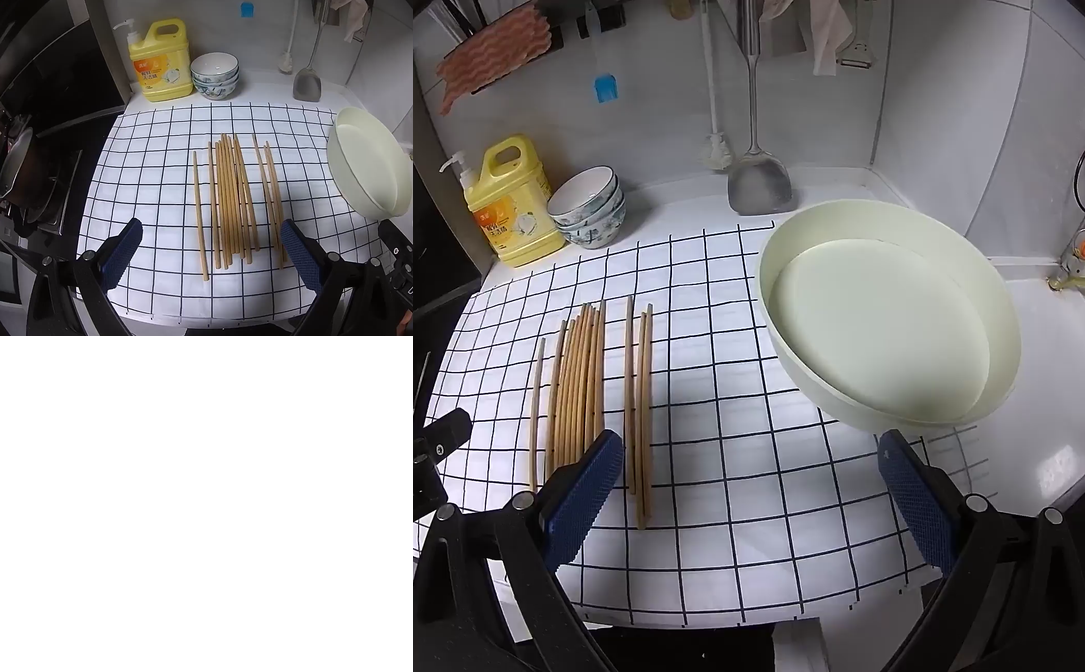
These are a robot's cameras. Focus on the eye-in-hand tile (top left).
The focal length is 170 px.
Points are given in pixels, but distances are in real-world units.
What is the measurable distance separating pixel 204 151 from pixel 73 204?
1.078ft

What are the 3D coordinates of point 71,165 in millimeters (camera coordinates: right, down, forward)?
(-367, -9, 358)

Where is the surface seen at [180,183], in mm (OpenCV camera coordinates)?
(-47, 29, 309)

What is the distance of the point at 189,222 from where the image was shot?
0.889 feet

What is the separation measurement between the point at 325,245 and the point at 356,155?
229 mm

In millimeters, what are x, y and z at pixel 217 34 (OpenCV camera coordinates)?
(26, -344, 342)

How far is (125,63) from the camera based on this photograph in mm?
397

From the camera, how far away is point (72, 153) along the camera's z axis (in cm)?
38.0

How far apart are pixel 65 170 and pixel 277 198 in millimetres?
518

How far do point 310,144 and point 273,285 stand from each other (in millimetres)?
302

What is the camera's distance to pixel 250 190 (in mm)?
293

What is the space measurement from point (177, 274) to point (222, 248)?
82 millimetres

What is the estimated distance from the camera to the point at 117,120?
0.403 meters

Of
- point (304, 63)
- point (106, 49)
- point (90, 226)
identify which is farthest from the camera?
point (304, 63)

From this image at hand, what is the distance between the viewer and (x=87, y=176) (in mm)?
337

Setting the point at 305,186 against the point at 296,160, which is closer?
the point at 305,186

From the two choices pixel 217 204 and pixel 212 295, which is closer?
pixel 212 295

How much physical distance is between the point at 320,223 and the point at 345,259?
0.320 ft

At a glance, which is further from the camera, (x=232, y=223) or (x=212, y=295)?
(x=232, y=223)

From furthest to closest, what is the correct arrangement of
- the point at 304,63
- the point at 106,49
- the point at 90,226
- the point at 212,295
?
the point at 304,63, the point at 106,49, the point at 90,226, the point at 212,295

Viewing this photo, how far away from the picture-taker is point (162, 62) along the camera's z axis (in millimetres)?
332

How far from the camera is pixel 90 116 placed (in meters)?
0.445

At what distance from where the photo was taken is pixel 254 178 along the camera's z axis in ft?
1.002
